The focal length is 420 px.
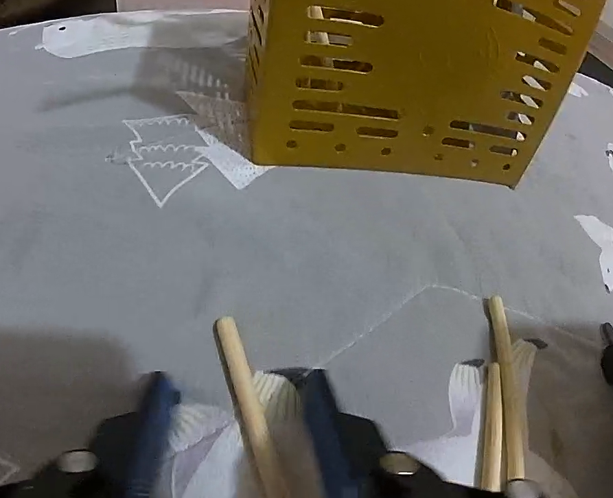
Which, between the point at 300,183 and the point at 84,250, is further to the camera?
the point at 300,183

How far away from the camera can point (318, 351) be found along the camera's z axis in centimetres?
13.4

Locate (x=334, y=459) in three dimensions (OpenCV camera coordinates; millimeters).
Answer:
(7, 46, 85)

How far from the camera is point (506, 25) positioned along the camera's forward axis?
145mm

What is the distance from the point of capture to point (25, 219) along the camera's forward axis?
14.1 cm

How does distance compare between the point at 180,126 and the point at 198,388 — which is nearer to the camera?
the point at 198,388

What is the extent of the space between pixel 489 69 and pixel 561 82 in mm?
46

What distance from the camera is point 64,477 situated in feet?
0.21

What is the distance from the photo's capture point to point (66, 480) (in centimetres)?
6.2

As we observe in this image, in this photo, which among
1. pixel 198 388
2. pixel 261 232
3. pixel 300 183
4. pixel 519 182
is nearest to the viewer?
pixel 198 388

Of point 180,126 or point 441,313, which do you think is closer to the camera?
point 441,313

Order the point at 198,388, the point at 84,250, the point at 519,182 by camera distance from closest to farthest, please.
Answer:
the point at 198,388 < the point at 84,250 < the point at 519,182

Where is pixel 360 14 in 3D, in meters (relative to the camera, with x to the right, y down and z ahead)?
(0.023, -0.087, 0.140)

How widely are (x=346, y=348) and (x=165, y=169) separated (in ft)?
0.34

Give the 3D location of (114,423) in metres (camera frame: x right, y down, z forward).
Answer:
(-0.043, 0.040, 0.085)

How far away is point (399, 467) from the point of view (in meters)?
0.08

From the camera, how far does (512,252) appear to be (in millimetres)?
182

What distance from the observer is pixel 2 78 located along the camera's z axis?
0.656 ft

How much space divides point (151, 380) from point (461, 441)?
99 millimetres

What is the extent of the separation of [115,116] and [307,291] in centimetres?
13.1

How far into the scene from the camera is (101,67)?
0.21 metres

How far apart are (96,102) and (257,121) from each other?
93 mm
